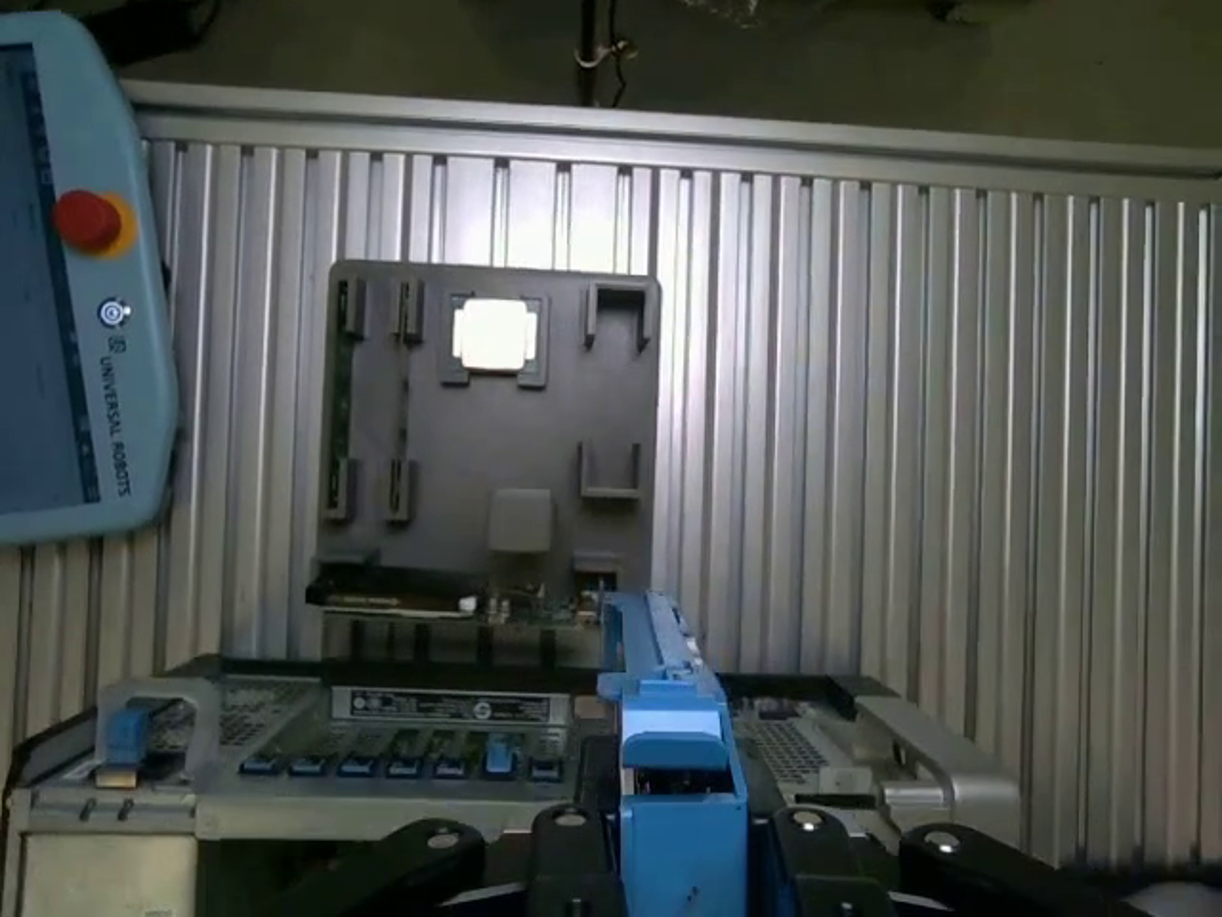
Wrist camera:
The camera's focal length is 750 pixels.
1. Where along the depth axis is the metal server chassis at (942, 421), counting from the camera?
49.1 cm
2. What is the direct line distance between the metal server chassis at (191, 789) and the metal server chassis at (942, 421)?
46.0 cm
